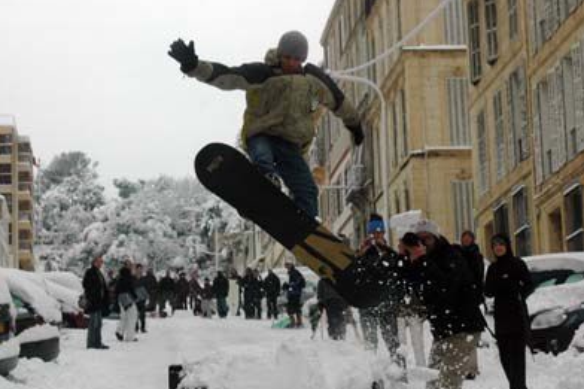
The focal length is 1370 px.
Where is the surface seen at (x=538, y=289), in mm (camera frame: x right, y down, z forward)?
(3199, 1237, 17744)

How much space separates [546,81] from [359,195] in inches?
1001

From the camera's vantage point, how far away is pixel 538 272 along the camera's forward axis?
64.0ft

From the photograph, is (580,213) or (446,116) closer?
(580,213)

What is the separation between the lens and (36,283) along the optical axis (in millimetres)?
22386

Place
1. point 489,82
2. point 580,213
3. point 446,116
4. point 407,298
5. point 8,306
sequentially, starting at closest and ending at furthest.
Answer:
point 407,298 → point 8,306 → point 580,213 → point 489,82 → point 446,116

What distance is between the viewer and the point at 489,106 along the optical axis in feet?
129

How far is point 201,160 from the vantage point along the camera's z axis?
925 centimetres

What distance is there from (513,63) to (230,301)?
20530 millimetres

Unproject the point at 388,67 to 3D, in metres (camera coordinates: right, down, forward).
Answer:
(3.60, -4.74, 51.20)

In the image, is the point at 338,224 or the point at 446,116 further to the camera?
the point at 338,224

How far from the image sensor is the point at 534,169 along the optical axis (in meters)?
34.6

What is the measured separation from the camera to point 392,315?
11907 mm

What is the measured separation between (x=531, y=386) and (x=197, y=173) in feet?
18.3

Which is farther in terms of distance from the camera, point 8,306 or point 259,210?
point 8,306

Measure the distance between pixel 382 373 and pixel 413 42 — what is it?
133ft

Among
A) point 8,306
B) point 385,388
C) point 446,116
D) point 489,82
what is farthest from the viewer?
point 446,116

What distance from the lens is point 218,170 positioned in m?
9.29

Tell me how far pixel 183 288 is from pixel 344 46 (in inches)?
938

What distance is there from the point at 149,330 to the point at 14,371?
14278mm

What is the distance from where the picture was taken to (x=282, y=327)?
29624 mm

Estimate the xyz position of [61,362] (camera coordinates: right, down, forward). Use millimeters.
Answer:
(-3257, 2382, 19394)

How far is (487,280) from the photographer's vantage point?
12.6m
